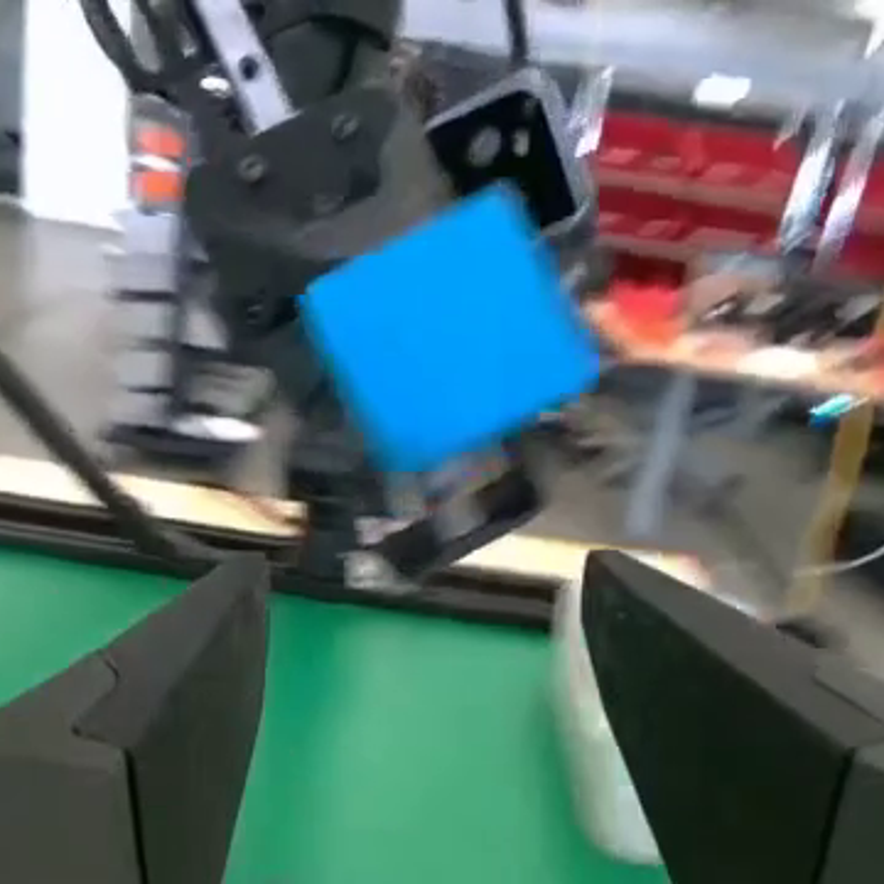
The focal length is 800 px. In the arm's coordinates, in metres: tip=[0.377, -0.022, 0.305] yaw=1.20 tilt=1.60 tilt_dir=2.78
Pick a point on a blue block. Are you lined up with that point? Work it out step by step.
Blue block: pixel (448, 332)
Where the gripper would land if it went straight down: (424, 581)
Error right in the picture ≈ -0.003 m
Error up in the picture ≈ 0.007 m
Picture right, in the arm's axes = (cos(yaw), sin(yaw)) = (cos(1.20), sin(1.20)) = (0.362, 0.932)
Picture up, in the arm's axes = (-sin(yaw), cos(yaw)) = (-0.932, 0.362)
Move = error right * picture right + error up * picture up = -0.003 * (0.362, 0.932) + 0.007 * (-0.932, 0.362) = (-0.008, 0.000) m
Target = tip + move = (0.377, -0.022) + (-0.008, 0.000) = (0.369, -0.022) m
Length of the move = sqrt((-0.008)^2 + 0.000^2) = 0.008 m
Lined up (within 0.02 m)? 0.008 < 0.02, so yes
